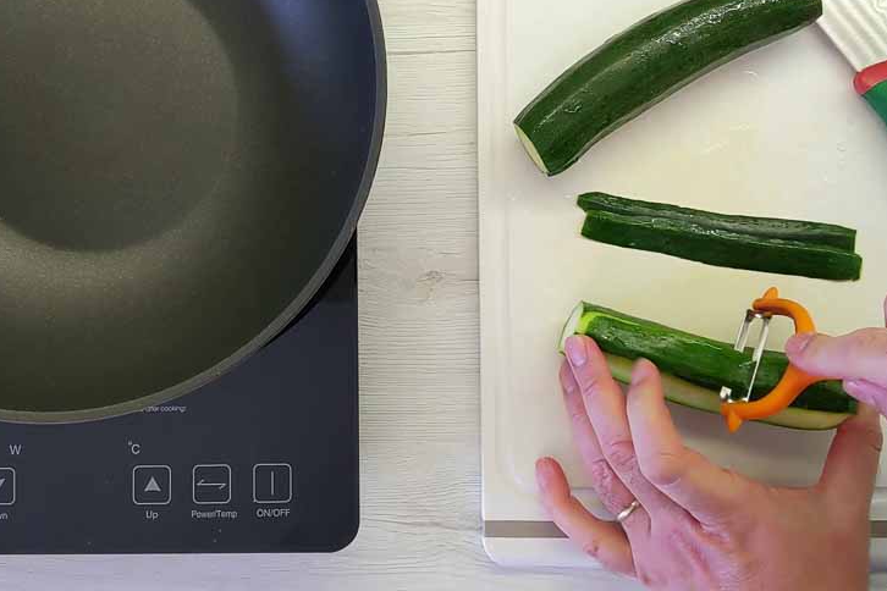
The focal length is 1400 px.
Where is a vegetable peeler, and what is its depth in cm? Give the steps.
Position in the image: (789, 375)
Endpoints: (734, 431), (784, 298)
Span in the image = √((784 − 734)² + (431 − 298)²) = 142 px
True span ≈ 6.6 cm
Depth = focal length × true span ÷ span in the image = 1400 × 6.6 ÷ 142 = 65.1 cm
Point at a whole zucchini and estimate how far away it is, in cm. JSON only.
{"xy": [660, 61], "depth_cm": 67.2}
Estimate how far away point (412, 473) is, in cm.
70.3
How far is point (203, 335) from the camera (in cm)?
68.1
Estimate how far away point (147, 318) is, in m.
0.69
